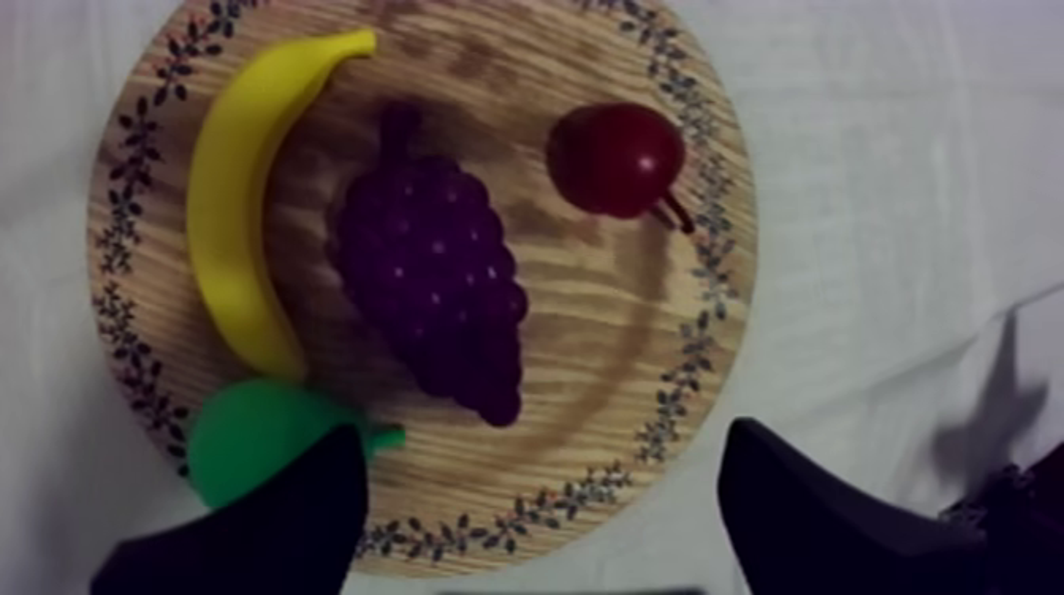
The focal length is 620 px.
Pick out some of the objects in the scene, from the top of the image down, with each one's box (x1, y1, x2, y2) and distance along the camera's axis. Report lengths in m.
round wooden plate: [89, 0, 757, 576]; 0.297 m
yellow toy banana: [187, 30, 375, 381]; 0.217 m
purple toy grapes: [336, 103, 529, 427]; 0.222 m
red toy cherry: [546, 103, 694, 233]; 0.241 m
green toy fruit: [188, 378, 405, 508]; 0.207 m

